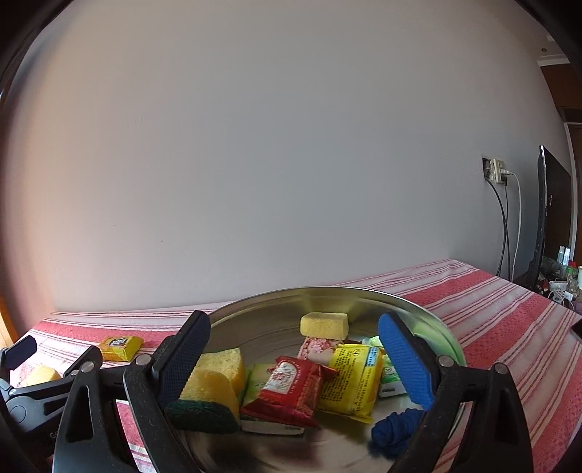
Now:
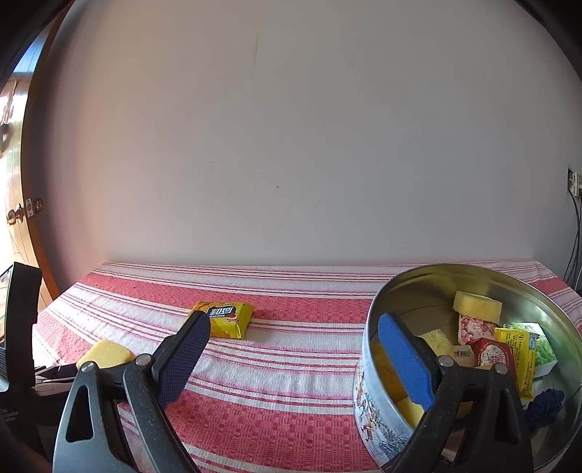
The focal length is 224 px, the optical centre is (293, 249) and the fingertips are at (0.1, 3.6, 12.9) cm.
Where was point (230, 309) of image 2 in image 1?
[124, 340]
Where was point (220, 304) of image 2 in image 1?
[120, 337]
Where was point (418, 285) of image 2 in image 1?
[272, 311]
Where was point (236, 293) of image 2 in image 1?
[136, 330]
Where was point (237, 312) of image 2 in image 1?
[126, 342]
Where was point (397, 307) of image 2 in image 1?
[241, 333]
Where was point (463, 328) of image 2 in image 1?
[305, 347]
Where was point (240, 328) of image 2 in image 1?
[127, 353]
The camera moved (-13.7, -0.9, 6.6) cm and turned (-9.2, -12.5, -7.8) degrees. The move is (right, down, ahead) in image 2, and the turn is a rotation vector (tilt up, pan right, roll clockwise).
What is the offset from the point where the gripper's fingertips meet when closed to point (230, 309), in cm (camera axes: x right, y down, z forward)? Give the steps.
In image 1: (124, 340)
Lens distortion: too large to triangulate
Depth by eye ≈ 25.0 cm
Right of the camera ≈ -7.4 cm
Down from the camera ≈ 7.0 cm
Offset = (right, down, depth) - fingertips = (-7.4, 7.0, 25.0) - (0.1, 3.6, 12.9) = (-7.5, 3.4, 12.1) cm
Would the fingertips close on that exact spot? no
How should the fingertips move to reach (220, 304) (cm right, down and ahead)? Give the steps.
In image 1: (120, 337)
Lens distortion: too large to triangulate
Depth by eye ≈ 26.0 cm
Right of the camera ≈ -8.9 cm
Down from the camera ≈ 6.7 cm
Offset = (right, down, depth) - fingertips = (-8.9, 6.7, 26.0) - (0.1, 3.6, 12.9) = (-9.0, 3.1, 13.1) cm
Would the fingertips close on that exact spot? no
